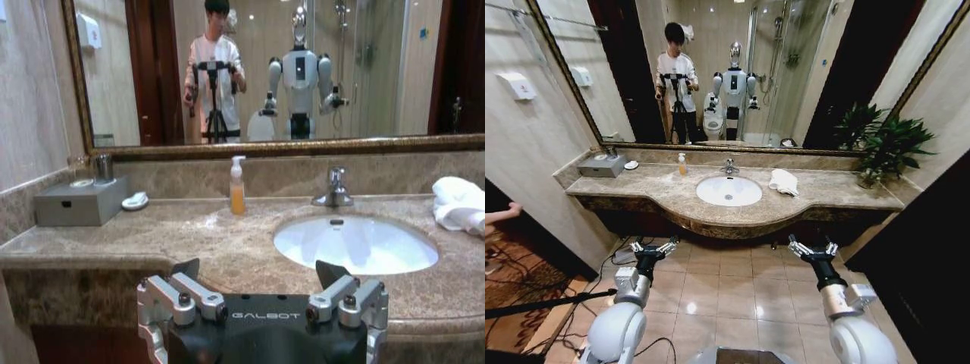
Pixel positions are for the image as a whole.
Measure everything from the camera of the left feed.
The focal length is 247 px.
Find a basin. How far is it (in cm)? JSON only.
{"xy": [356, 243], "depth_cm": 76.6}
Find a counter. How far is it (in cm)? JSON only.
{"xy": [190, 243], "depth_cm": 74.8}
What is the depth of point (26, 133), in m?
0.967
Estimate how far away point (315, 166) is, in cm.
98.8
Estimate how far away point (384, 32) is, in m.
2.576
